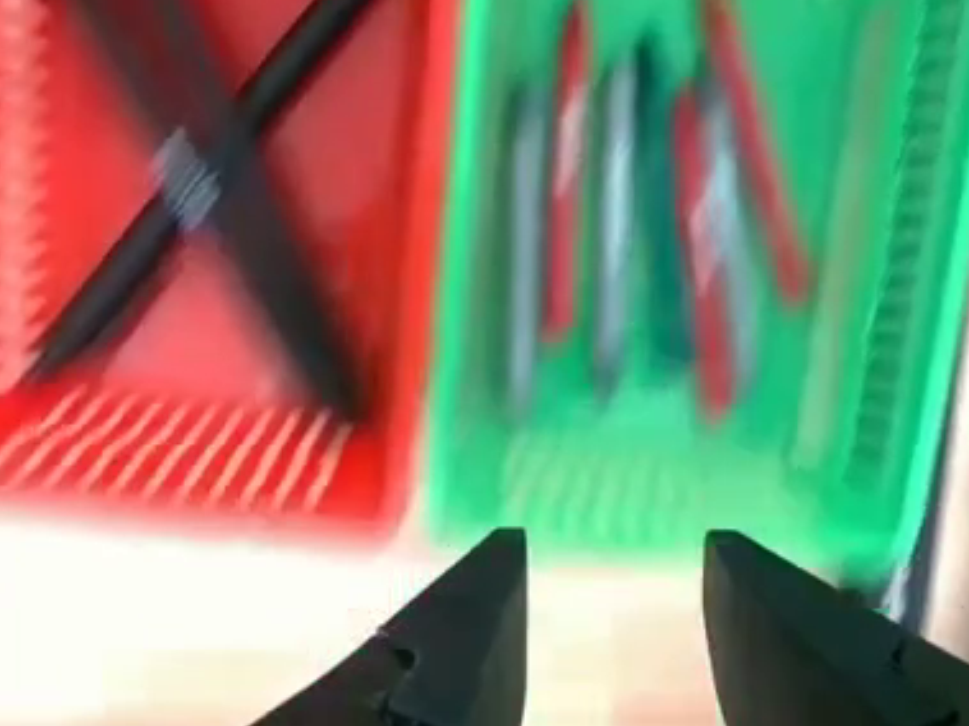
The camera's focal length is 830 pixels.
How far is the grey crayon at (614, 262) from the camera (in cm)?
22.3
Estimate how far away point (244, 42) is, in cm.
20.9
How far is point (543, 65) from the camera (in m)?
0.22
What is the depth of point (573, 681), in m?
0.26
